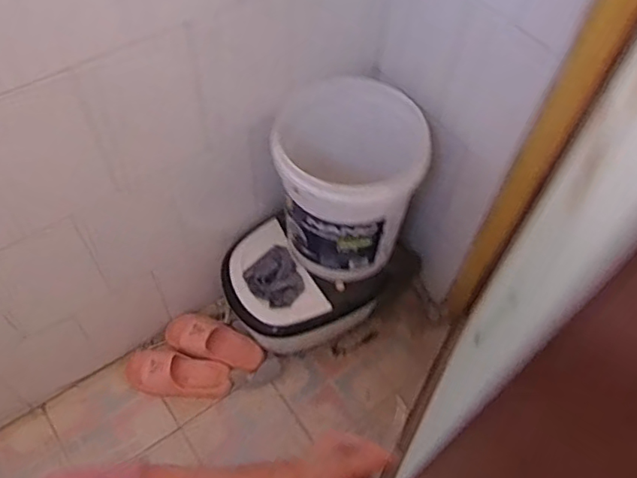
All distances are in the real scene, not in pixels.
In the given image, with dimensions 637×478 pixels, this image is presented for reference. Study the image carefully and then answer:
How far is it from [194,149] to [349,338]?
778 millimetres

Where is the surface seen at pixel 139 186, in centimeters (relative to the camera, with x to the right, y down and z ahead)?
(-37.6, -11.0, 118.9)

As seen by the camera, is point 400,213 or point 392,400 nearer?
point 400,213

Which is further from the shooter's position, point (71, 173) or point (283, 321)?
point (283, 321)

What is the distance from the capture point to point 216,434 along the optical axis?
60.76 inches

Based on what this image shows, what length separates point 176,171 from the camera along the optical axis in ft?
4.01

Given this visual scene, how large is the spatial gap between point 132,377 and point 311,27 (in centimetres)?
104.9

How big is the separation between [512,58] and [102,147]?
0.80m

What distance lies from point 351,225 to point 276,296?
1.085 feet

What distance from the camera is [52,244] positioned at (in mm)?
1154

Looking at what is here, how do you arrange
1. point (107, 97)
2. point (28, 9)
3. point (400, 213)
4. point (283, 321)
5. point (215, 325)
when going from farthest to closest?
point (215, 325) > point (283, 321) > point (400, 213) > point (107, 97) > point (28, 9)

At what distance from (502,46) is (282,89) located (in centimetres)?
44.9

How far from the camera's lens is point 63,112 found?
93.1 centimetres

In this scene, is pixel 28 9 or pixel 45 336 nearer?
pixel 28 9

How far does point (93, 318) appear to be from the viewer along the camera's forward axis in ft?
4.75

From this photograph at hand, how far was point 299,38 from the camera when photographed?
114.1 cm

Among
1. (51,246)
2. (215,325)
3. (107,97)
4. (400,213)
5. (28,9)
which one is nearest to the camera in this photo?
(28,9)

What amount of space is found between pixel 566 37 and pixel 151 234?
967 millimetres

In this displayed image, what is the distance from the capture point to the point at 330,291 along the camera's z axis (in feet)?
4.66

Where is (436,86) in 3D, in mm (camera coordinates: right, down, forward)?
(261, -336, 1249)

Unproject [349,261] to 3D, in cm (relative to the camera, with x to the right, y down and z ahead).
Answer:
(7.4, 5.4, 134.3)

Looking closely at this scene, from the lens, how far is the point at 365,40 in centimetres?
123.5

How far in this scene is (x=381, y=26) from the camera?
4.086 ft
